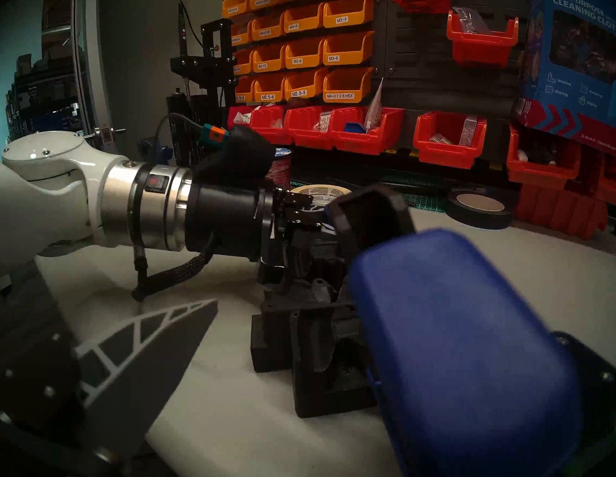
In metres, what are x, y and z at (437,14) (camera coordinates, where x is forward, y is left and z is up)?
(0.428, -0.256, 0.441)

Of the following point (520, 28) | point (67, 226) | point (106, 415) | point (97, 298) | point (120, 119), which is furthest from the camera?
point (120, 119)

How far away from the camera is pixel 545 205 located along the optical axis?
0.374 meters

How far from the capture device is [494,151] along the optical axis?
0.477 meters

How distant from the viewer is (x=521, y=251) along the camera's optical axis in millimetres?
329

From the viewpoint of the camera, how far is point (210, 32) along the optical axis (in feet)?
1.861

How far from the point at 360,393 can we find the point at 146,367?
0.441ft

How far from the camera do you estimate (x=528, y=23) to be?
30.0 cm

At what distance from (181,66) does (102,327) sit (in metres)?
0.549

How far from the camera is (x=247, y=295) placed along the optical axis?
268mm

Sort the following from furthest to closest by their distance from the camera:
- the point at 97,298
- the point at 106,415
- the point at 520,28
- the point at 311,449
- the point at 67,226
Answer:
the point at 520,28
the point at 97,298
the point at 67,226
the point at 311,449
the point at 106,415

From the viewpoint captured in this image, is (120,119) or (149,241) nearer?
(149,241)

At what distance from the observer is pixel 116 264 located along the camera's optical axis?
318mm

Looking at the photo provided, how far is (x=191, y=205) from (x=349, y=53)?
484 millimetres

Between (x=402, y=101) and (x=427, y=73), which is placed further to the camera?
(x=402, y=101)

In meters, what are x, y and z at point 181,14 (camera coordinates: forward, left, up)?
(0.473, 0.275, 0.483)

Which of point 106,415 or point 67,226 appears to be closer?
point 106,415

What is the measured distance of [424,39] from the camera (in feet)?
1.525

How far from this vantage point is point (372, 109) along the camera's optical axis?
0.449 metres

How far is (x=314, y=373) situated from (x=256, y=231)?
0.113 meters

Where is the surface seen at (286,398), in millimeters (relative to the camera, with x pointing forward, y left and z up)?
(175, 15, -111)

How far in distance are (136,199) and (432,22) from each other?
605 mm

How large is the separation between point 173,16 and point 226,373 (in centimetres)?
133.4
